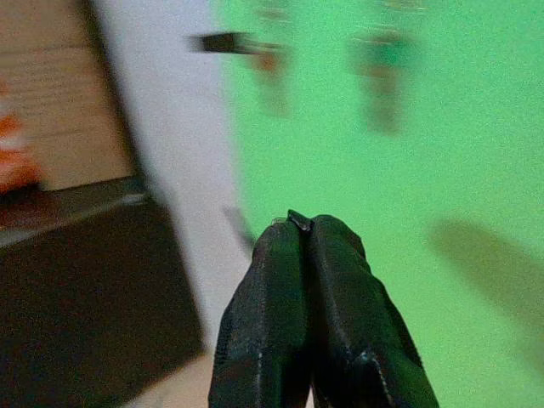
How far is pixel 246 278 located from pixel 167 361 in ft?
3.007

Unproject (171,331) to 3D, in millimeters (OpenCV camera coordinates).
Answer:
(-246, 324, 838)

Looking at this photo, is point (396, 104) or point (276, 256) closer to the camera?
point (276, 256)

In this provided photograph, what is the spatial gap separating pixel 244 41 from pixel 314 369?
0.934 feet

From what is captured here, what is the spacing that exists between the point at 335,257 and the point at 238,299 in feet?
0.076

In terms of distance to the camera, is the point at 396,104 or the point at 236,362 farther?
the point at 396,104

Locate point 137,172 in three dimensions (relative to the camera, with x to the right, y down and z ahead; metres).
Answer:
(-0.313, -0.063, 0.797)

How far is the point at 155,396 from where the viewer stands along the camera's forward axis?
0.837 meters

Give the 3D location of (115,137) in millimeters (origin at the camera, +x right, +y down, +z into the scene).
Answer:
(-345, -138, 752)

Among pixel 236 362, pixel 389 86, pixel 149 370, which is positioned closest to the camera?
pixel 236 362

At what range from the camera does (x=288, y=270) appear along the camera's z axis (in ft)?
0.232

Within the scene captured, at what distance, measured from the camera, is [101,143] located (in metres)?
0.746

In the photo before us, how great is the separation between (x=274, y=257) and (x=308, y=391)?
0.086 feet

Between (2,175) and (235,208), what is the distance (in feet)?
1.991

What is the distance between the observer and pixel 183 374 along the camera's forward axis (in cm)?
87.1

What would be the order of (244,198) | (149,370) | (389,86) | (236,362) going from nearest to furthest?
1. (236,362)
2. (389,86)
3. (244,198)
4. (149,370)

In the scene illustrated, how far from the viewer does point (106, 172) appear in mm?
772

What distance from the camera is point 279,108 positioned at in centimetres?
28.8

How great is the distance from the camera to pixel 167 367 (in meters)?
0.866

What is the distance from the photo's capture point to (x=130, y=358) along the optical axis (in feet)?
2.643

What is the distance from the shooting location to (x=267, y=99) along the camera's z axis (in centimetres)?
29.6

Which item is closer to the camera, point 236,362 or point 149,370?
point 236,362

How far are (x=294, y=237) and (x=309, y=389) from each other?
3.4cm
